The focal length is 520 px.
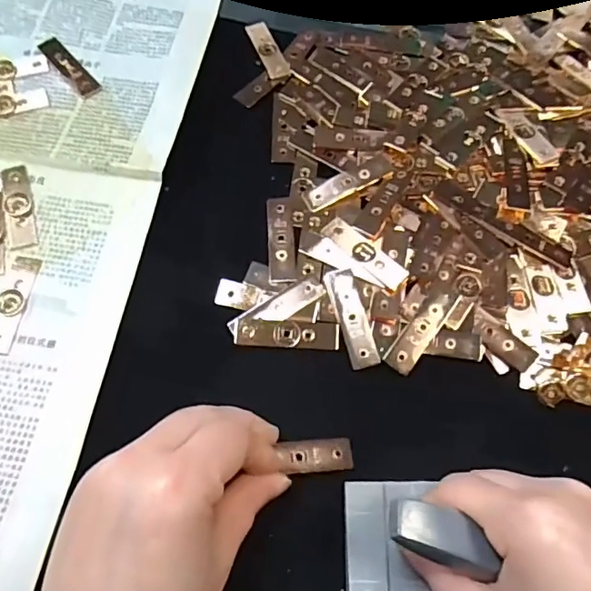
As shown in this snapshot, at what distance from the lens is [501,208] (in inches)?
13.02

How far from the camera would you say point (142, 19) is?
39.0cm

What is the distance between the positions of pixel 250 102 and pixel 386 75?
101 millimetres

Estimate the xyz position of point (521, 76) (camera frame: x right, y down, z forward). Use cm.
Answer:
(16.2, -15.7, 37.2)

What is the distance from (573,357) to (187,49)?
0.330m

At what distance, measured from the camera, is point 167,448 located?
0.197 meters

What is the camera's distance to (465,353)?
297 mm

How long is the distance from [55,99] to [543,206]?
334 millimetres

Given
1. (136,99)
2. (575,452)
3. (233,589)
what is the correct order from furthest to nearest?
(136,99)
(575,452)
(233,589)

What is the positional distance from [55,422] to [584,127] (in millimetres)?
383

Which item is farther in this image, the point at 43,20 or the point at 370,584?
the point at 43,20

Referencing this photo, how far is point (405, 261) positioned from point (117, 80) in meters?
0.238

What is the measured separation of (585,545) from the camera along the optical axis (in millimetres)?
184

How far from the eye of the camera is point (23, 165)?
33.3cm

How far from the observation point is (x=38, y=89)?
36.0cm

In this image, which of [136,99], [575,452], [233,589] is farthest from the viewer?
[136,99]

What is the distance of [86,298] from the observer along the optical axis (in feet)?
1.000

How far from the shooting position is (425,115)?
354 millimetres

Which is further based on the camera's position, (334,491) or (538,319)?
(538,319)

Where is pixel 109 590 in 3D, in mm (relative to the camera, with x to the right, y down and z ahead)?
(-61, 97, 171)

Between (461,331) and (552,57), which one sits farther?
(552,57)

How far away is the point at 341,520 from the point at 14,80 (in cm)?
35.5

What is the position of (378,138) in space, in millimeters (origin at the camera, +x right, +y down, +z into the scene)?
(56, -105, 348)
